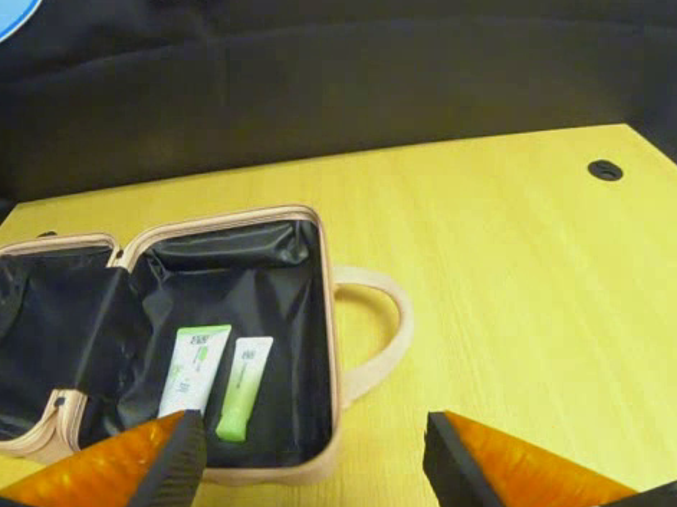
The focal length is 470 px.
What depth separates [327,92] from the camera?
0.562 metres

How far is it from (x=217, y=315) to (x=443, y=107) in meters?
0.436

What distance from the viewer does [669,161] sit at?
0.596 meters

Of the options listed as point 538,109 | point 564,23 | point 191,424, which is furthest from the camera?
point 538,109

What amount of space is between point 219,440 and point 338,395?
4.65 inches

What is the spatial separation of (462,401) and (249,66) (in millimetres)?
476

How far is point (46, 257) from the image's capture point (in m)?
0.478

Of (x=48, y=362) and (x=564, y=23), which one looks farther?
(x=564, y=23)

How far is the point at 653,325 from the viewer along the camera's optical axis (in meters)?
0.394

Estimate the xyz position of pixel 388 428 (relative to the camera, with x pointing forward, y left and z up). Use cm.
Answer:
(35.7, -4.4, -16.5)

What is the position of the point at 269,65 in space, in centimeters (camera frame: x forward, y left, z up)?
(51.2, 8.1, 25.9)

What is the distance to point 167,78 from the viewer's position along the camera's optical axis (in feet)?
1.637

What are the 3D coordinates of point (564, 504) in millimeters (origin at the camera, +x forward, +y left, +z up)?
(85, -55, -68)

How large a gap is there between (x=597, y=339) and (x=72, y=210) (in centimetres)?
75.0

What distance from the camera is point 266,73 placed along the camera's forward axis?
20.58 inches

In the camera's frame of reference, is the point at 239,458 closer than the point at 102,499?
No

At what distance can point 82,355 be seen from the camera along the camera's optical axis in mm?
353

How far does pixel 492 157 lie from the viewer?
2.172 ft

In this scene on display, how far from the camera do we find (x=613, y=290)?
44.1 centimetres

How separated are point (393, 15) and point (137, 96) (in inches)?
13.35

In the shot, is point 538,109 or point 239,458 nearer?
point 239,458

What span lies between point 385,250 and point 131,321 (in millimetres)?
294

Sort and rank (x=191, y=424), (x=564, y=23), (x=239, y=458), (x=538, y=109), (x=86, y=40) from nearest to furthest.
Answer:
(x=191, y=424)
(x=239, y=458)
(x=86, y=40)
(x=564, y=23)
(x=538, y=109)
